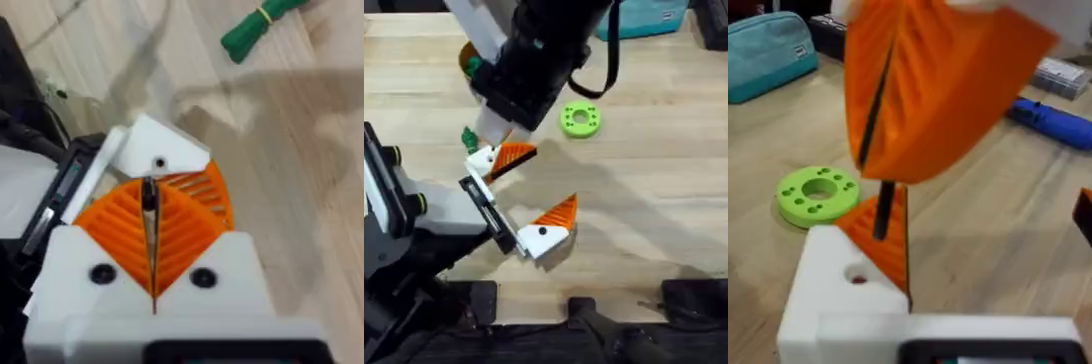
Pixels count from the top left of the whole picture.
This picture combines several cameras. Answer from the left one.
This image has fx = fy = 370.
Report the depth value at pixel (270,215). Close to 16.1 inches.
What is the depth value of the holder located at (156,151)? Looks like 9.2 inches.
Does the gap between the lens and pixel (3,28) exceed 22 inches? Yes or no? No.
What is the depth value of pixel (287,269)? Somewhere near 16.5 inches.
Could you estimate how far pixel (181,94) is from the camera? Roughly 15.6 inches.
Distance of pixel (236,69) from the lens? Depth: 15.0 inches.
